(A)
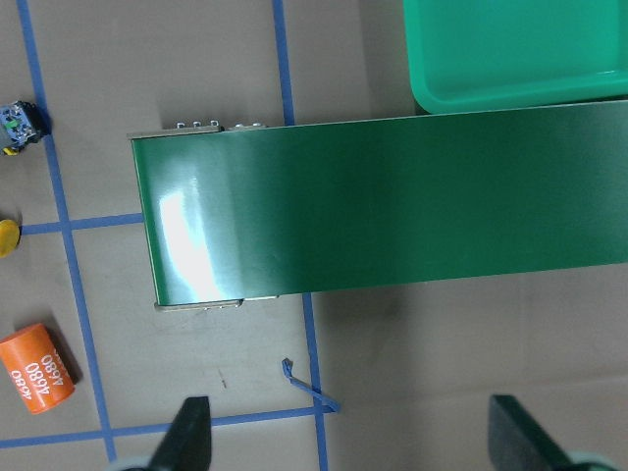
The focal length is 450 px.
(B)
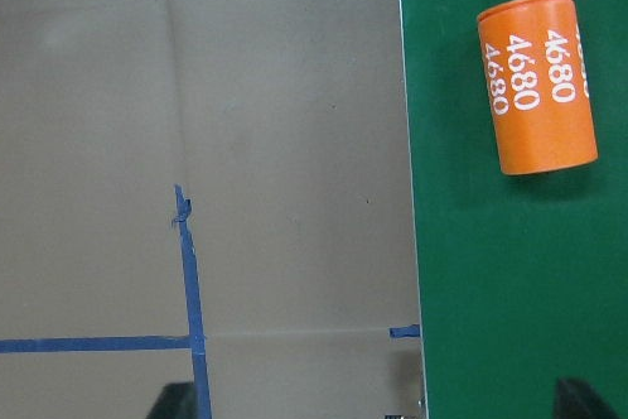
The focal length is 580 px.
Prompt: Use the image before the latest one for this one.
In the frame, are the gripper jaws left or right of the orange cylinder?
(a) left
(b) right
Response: (b)

